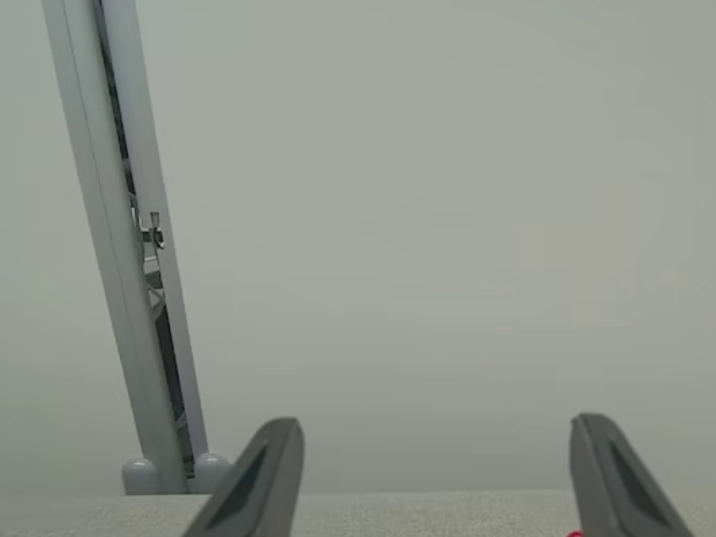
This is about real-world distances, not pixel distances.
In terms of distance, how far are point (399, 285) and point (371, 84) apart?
18.2 centimetres

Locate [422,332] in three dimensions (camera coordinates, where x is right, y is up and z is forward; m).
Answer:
(0.064, -0.063, 0.665)

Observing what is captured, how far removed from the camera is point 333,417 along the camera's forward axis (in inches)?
27.65

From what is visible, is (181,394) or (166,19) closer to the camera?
(166,19)

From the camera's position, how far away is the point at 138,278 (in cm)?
69.4

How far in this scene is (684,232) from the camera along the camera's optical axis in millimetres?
603

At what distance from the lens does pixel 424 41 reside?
604mm

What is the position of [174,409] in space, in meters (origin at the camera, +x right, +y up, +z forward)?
(-0.202, -0.154, 0.738)

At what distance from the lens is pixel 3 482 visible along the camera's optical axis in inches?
29.72

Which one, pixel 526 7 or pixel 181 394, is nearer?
pixel 526 7

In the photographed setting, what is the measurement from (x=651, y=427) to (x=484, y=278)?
23.9 cm

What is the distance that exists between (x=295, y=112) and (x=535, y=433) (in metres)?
0.395

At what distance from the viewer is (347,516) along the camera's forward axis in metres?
0.394

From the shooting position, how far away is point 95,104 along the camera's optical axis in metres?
0.655

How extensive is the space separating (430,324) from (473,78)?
0.228m

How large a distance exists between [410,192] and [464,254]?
77mm

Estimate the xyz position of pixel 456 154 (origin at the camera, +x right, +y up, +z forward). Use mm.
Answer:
(89, 103, 621)

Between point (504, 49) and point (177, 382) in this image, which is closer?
point (504, 49)

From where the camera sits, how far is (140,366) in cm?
71.1

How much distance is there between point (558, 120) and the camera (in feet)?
1.971

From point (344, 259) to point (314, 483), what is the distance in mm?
255
